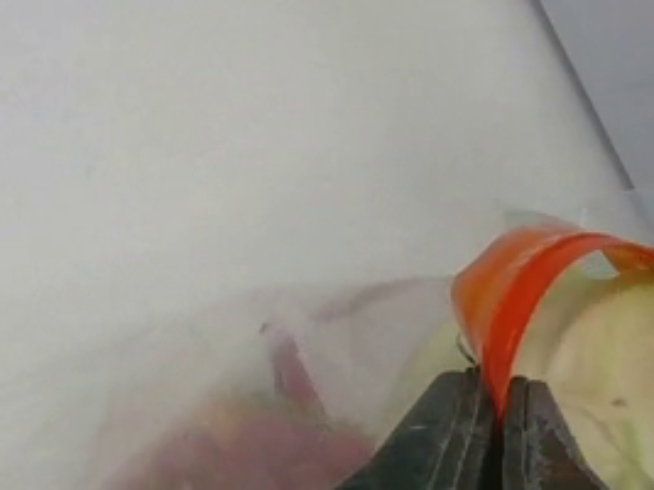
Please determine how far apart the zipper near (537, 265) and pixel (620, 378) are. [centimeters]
2.3 centimeters.
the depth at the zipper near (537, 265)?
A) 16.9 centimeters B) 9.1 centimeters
A
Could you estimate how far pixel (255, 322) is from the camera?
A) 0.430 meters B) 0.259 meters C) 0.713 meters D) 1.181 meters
A
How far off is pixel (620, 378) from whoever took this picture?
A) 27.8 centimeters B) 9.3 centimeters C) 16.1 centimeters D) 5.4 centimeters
C
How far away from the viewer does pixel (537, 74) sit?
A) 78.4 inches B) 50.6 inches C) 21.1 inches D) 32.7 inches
C
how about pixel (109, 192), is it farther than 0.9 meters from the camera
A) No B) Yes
A
